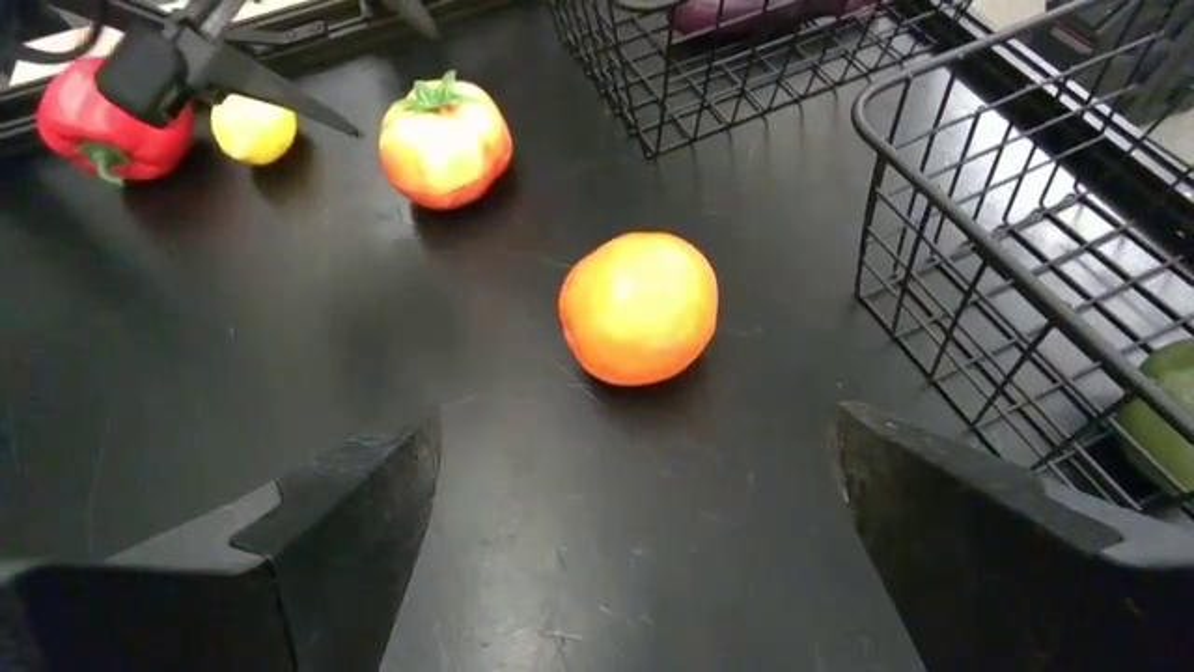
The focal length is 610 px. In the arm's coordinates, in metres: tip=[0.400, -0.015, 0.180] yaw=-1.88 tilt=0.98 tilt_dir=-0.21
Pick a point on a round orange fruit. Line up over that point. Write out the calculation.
Round orange fruit: at (638, 308)
Where the gripper would land: (677, 622)
Offset right in the image ≈ -0.007 m
Offset up in the image ≈ 0.116 m
Image right, in the arm's axes = (cos(yaw), sin(yaw)) = (cos(-1.88), sin(-1.88)) = (-0.304, -0.953)
Image up, in the arm's axes = (-sin(yaw), cos(yaw)) = (0.953, -0.304)
Move = offset right × image right + offset up × image up = -0.007 × (-0.304, -0.953) + 0.116 × (0.953, -0.304) = (0.113, -0.029) m
New position = tip + move = (0.400, -0.015) + (0.113, -0.029) = (0.513, -0.044) m
Length of the move = √(0.113² + (-0.029)²) = 0.117 m
Lined up to begin with (within 0.02 m)? 0.117 ≥ 0.02, so no
